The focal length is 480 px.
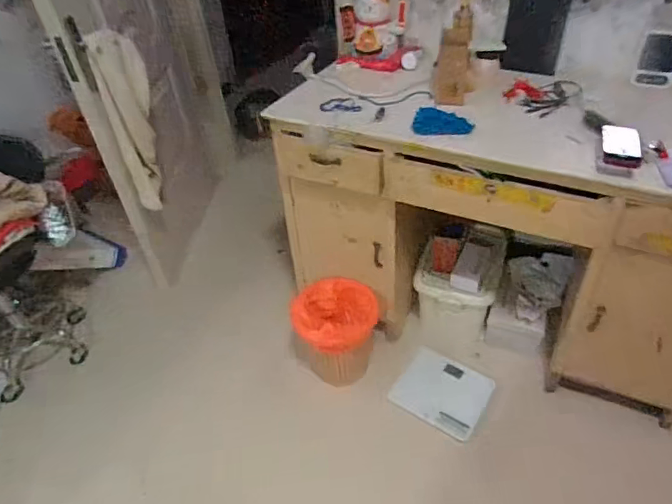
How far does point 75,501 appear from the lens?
1.996 meters

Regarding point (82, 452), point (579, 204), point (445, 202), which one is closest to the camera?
point (579, 204)

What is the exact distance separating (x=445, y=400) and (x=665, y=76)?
126.3cm

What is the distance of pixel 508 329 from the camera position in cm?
168.7

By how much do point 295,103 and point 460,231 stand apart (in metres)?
0.693

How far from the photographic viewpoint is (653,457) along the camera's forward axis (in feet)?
4.837

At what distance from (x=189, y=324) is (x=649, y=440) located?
1.838 metres

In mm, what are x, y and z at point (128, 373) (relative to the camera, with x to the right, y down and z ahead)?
(-850, 504, 2107)

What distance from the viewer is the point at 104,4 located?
1.691 metres

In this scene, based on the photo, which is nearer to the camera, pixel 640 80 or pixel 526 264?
pixel 640 80

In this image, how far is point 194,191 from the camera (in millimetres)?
2254

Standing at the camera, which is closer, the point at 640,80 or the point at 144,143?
the point at 640,80

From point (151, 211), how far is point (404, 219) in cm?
96.8

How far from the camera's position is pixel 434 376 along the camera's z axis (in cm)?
164.9

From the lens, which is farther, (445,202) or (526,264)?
(526,264)

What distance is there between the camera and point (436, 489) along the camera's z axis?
1.542 meters

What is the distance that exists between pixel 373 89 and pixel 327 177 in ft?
1.037

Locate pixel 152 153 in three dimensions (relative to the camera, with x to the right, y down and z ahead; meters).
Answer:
(-0.657, -0.360, 1.814)

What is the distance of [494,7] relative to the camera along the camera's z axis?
5.231 feet

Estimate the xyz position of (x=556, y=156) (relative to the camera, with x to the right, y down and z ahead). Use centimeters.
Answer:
(57.3, -24.6, 118.7)

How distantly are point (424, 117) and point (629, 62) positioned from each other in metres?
0.776

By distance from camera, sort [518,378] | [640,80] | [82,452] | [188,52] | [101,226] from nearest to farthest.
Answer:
[640,80], [518,378], [82,452], [188,52], [101,226]

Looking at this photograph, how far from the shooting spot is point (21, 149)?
1.736m
